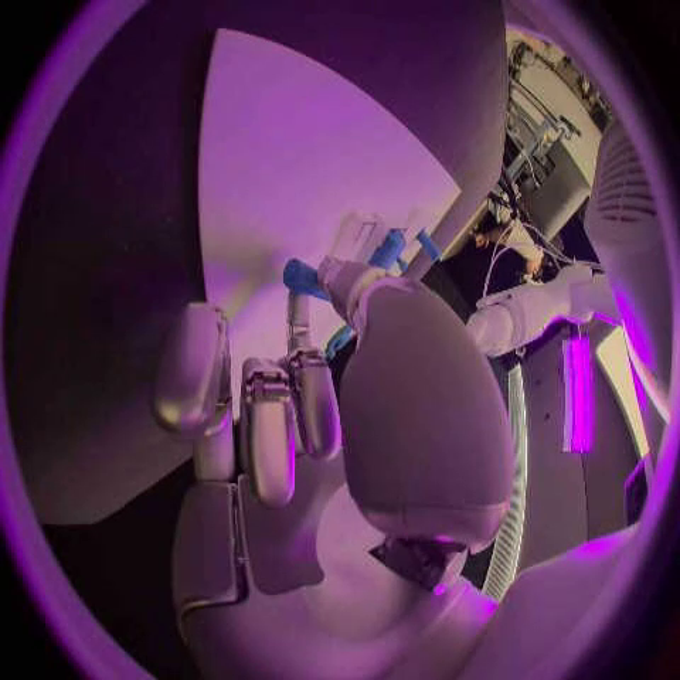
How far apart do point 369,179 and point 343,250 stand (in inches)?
2.07

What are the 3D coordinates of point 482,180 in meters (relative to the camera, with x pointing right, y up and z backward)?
(0.343, 0.297, -0.304)

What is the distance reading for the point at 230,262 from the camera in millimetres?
95

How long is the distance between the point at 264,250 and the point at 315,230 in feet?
0.129

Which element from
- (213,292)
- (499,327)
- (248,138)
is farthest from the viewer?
(499,327)

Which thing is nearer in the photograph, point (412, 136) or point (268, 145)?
point (268, 145)

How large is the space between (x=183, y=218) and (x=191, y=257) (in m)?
0.019

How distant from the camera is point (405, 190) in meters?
0.160

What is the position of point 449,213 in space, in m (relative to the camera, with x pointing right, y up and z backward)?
(0.234, 0.206, -0.314)

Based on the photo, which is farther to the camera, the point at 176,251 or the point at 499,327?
the point at 499,327

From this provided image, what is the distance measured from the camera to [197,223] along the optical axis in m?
0.069

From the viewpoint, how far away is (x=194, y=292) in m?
0.093

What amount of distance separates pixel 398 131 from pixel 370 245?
84 mm

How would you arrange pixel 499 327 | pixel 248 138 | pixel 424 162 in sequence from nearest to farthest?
pixel 248 138, pixel 424 162, pixel 499 327

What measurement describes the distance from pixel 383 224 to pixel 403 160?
4.8 centimetres

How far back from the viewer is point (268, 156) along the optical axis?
0.224ft

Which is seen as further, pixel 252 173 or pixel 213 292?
pixel 213 292

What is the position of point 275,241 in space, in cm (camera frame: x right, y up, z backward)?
(-3.7, 4.9, -10.9)

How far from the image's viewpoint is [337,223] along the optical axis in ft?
0.450

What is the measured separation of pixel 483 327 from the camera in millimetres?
308

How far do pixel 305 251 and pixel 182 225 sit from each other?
0.284 ft

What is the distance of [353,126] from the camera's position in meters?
0.081

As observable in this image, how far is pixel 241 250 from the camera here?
0.095 meters
